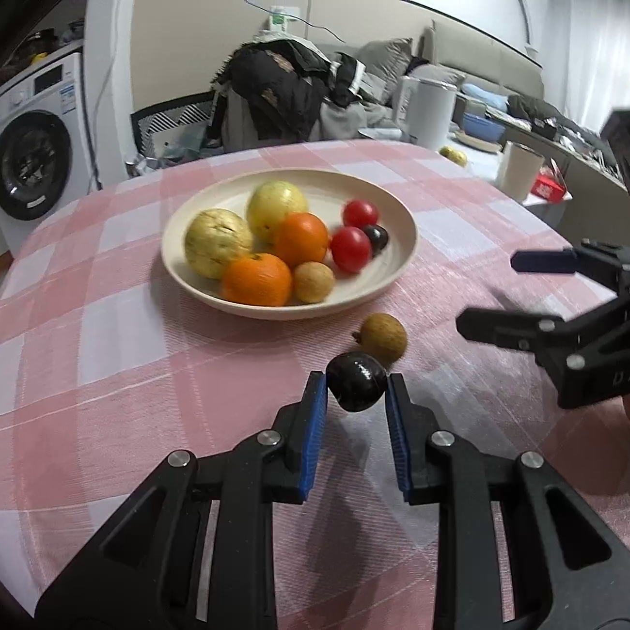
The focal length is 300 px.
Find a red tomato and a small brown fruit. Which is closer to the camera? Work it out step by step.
Red tomato: pixel (352, 250), depth ~ 22.0 cm
Small brown fruit: pixel (381, 338), depth ~ 17.0 cm
Comparison: 17.0 < 22.0
Closer to the camera: small brown fruit
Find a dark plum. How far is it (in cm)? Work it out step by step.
Location: (357, 379)
Opposite edges: (340, 354), (373, 404)
Size in the image = sqrt((373 - 340)**2 + (404 - 354)**2) = 60 px
Actual size ~ 2.6 cm
Distance = focal length * actual size / size in the image = 300 * 2.6 / 60 = 13.0 cm
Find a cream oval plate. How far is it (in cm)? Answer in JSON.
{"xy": [327, 191], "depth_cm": 32.0}
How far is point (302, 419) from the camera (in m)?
0.088
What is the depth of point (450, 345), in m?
0.202
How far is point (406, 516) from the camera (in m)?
0.121
